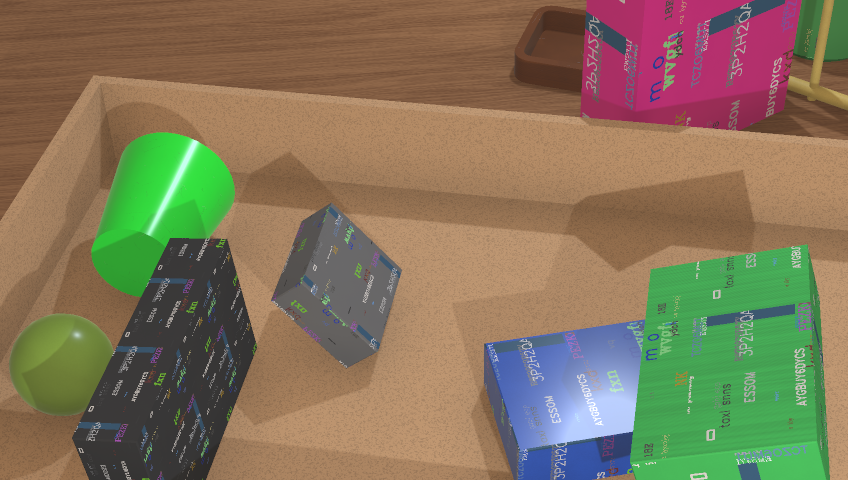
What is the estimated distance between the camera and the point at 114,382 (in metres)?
0.81

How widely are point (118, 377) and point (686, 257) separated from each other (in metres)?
0.42

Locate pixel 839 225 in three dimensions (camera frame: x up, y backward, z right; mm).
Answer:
(10, -1032, 296)

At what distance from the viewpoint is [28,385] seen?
87.7 centimetres

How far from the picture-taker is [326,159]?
1.08 meters

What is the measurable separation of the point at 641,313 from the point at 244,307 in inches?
10.44

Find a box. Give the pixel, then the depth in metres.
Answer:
[732, 372], 0.785 metres

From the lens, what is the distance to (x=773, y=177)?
3.334 feet

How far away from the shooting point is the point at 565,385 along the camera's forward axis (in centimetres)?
87.2

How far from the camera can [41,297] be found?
1.00 m

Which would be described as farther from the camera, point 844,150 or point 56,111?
point 56,111

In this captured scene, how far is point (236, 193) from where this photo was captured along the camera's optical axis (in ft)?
3.55

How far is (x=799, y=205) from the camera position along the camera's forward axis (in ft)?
3.37

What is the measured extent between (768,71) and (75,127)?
52.2cm

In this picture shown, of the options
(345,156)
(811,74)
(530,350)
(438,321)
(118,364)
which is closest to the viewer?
(118,364)

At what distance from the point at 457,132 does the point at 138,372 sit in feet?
1.09

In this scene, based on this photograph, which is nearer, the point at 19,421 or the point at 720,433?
the point at 720,433

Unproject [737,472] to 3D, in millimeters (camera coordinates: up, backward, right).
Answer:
(-119, -739, 160)
